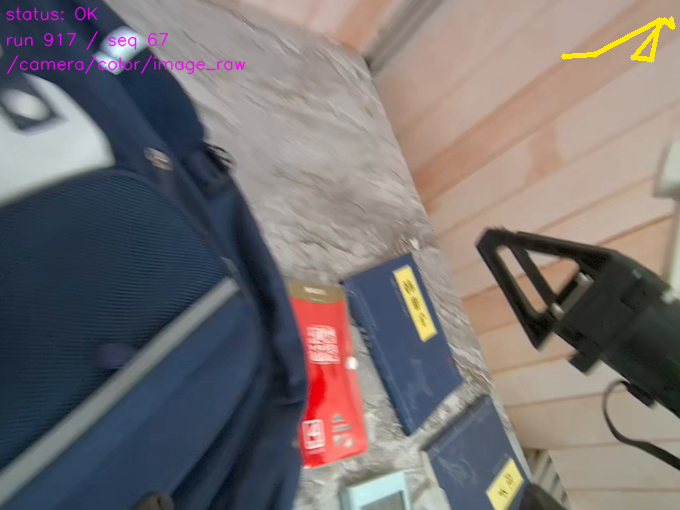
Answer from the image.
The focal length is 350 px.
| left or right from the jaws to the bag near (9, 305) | left |
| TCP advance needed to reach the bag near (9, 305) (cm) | 9.9 |
